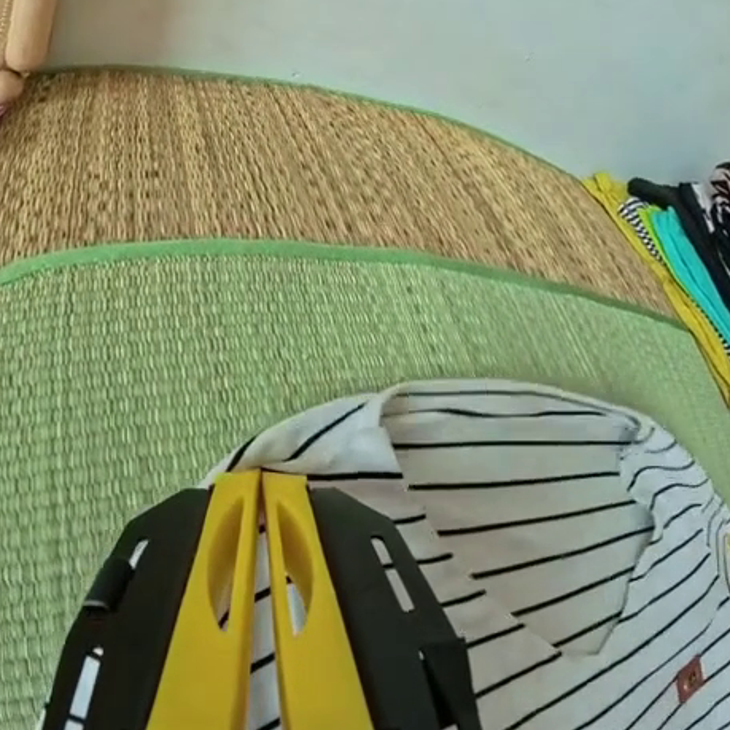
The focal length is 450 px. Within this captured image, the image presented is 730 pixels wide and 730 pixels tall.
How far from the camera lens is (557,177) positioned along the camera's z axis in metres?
0.605

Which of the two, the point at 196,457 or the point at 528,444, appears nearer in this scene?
the point at 196,457

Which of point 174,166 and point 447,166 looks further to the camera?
point 447,166

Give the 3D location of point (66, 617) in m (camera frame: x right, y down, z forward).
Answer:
(-0.108, 0.087, 0.118)

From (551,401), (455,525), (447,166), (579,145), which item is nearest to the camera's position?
(455,525)

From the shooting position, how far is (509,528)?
8.85 inches

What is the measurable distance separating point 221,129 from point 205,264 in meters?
0.161

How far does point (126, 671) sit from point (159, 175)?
0.298m

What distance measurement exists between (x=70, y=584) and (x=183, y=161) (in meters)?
0.279

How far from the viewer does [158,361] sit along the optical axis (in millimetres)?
195

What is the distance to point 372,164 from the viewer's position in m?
0.380

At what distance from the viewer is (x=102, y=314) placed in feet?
0.646

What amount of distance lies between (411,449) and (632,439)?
0.204m

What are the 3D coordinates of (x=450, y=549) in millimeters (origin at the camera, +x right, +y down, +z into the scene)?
(45, 87, 207)

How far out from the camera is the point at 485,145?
532 millimetres

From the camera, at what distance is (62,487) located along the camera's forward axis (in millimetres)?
145

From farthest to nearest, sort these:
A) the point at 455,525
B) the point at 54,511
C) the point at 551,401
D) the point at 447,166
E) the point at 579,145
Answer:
the point at 579,145, the point at 447,166, the point at 551,401, the point at 455,525, the point at 54,511

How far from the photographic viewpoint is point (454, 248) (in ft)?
1.167

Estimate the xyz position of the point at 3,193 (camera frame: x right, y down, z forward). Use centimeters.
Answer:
(-21.3, -12.6, 21.8)

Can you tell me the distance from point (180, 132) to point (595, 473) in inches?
14.92

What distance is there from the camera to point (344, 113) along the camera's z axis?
1.391 feet

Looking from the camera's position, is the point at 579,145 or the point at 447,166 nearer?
the point at 447,166

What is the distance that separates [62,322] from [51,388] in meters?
0.038
